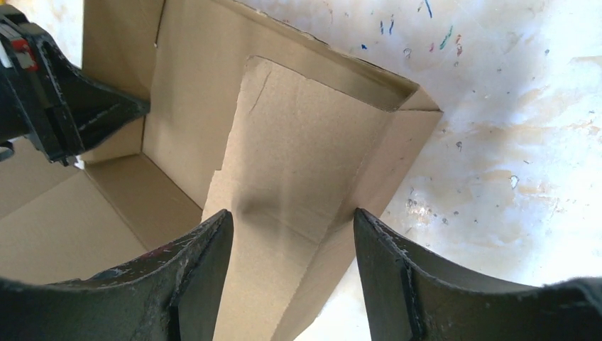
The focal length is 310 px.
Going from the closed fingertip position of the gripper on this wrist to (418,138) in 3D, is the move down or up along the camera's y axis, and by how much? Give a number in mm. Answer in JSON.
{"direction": "up", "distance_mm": 37}

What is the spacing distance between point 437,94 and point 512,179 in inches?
2.19

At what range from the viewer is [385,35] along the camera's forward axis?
170mm

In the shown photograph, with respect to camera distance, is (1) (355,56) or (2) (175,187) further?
(2) (175,187)

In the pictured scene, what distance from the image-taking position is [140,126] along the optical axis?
0.319 m

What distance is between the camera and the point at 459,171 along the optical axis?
0.529 ft

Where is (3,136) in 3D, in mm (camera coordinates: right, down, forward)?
(-203, -24, 207)

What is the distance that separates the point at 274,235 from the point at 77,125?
209mm

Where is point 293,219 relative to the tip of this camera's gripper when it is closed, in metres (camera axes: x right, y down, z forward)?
(0.001, 0.000, -0.013)

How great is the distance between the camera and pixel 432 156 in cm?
16.8

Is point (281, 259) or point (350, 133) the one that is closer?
point (350, 133)

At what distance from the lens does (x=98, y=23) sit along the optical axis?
23.8cm

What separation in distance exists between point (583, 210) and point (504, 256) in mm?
40

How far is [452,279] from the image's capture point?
6.9 cm

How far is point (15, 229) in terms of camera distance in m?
0.255

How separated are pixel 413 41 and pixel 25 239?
1.068 feet

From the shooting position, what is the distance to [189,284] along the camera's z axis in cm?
8.8

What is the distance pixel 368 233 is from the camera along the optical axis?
121mm

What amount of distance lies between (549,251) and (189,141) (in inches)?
10.68

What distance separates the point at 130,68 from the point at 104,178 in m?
0.110

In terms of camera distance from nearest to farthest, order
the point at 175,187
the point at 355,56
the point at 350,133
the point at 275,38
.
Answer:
1. the point at 350,133
2. the point at 355,56
3. the point at 275,38
4. the point at 175,187

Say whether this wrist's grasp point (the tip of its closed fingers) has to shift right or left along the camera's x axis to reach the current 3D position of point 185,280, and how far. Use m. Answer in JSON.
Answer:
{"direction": "left", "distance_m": 0.029}

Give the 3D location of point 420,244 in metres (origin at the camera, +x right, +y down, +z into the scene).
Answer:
(0.071, 0.042, 0.181)

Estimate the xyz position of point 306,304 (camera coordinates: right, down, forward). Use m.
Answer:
(0.003, 0.076, 0.178)

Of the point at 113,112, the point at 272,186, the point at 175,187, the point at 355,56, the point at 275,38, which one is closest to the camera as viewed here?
the point at 272,186

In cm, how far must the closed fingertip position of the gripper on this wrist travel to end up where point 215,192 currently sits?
4.3

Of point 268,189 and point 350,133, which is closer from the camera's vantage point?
point 350,133
